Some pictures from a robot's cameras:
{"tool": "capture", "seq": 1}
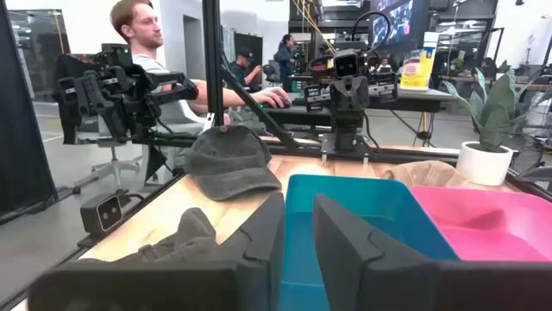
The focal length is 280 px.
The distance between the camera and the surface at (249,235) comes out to 6.9cm.
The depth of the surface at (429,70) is 104.6cm.
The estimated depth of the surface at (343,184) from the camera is 46.4cm.
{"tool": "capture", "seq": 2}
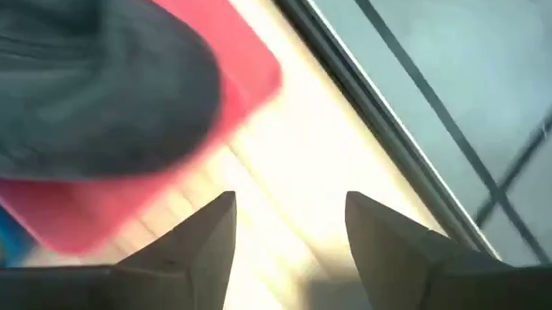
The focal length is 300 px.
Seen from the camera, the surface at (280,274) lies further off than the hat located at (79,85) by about 10.2cm.
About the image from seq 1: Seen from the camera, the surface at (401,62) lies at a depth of 107.5cm.
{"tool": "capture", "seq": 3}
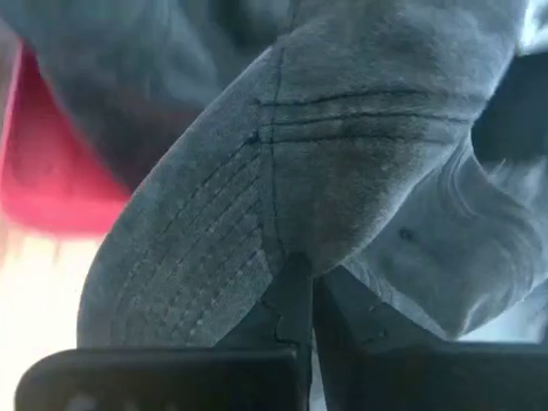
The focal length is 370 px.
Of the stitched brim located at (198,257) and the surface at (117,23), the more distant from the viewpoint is the surface at (117,23).
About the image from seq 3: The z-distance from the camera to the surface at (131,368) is 3.4cm.
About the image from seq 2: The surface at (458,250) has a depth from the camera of 6.8cm.
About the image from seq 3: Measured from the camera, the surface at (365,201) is 10.3cm away.
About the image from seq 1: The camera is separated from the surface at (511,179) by 61.2cm.
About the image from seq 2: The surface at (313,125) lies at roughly 30.3cm from the camera.
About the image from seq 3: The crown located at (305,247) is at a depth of 10.5cm.
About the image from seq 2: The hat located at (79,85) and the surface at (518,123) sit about 181.9cm from each other.
